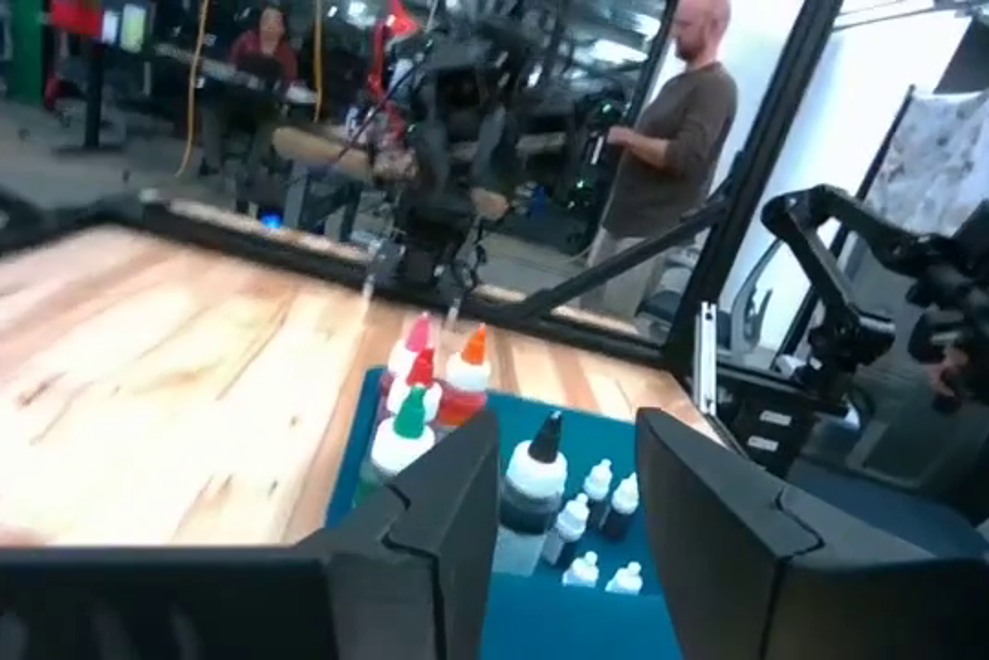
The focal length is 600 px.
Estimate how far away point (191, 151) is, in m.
3.40
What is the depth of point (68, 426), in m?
0.36
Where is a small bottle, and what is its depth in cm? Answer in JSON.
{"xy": [570, 530], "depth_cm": 36.4}
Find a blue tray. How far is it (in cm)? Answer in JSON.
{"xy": [590, 622], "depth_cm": 26.9}
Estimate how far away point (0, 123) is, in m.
3.09
